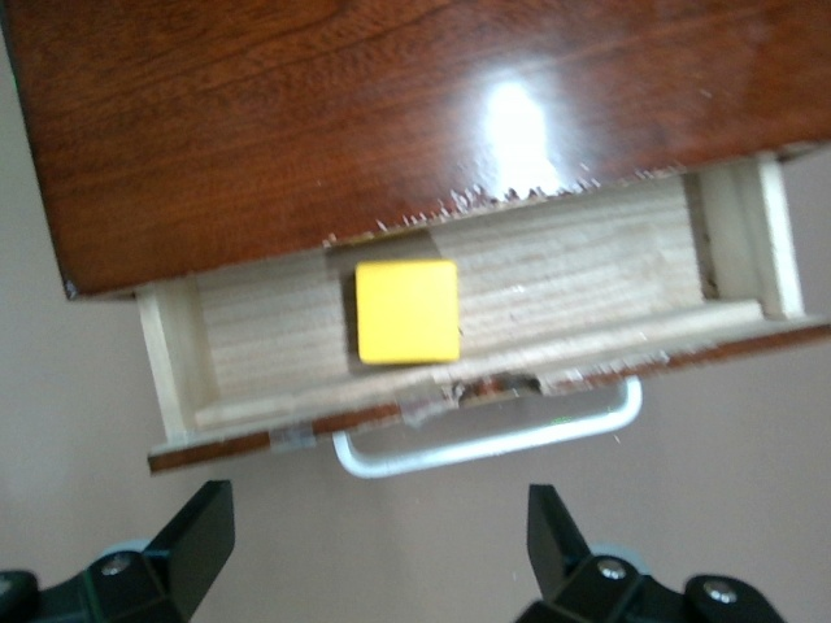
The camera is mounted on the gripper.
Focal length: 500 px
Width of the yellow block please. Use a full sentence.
The real width of the yellow block is roughly 5.0 centimeters.
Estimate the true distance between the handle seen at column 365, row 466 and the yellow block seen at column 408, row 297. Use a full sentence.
The 3D distance between the handle seen at column 365, row 466 and the yellow block seen at column 408, row 297 comes to 9.3 centimeters.
